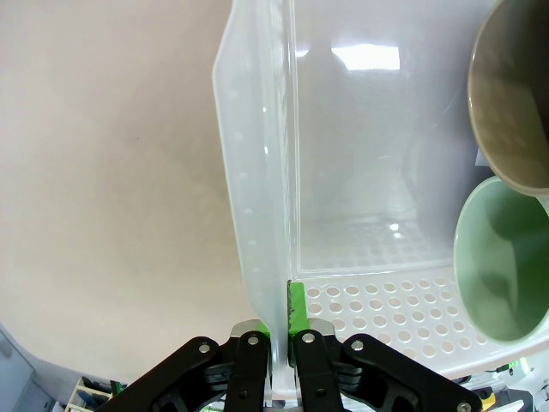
Estimate how far from the lens the point at (x=383, y=138) is.
About 0.153 m
Find the depth of the point at (x=141, y=324).
About 0.257 m
How far is the point at (x=87, y=386) beyond the point at (x=509, y=393) as seen from the camera?
About 1.936 m
which is nearer, the point at (x=89, y=43) or the point at (x=112, y=329)
The point at (x=89, y=43)
I'd like to know the distance between the point at (x=112, y=329) and the point at (x=509, y=393).
About 1.047 m
Quick one: depth of the point at (x=464, y=86)?
About 0.136 m
Report the point-to-point distance between the point at (x=141, y=324) and the point at (x=464, y=86).
About 0.308 m
Measure how far the point at (x=89, y=43) and the point at (x=383, y=138) are from each other.
About 0.171 m
